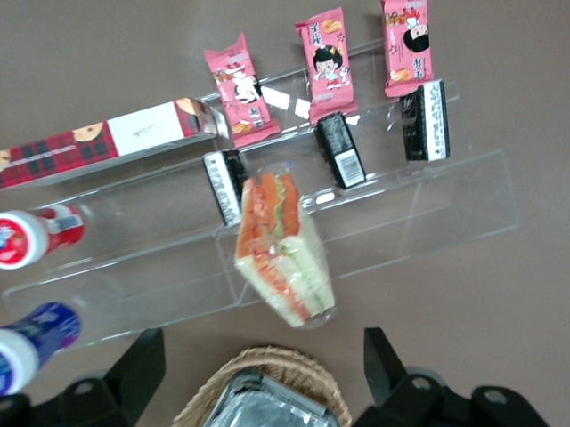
L/R of the small black packet seen at (339, 150) w.r.t. gripper	right
Own-frame vertical gripper shift toward the small black packet seen at (339, 150)	up
the small black packet seen at (339, 150) ahead of fingertips along the gripper's axis (cm)	19.0
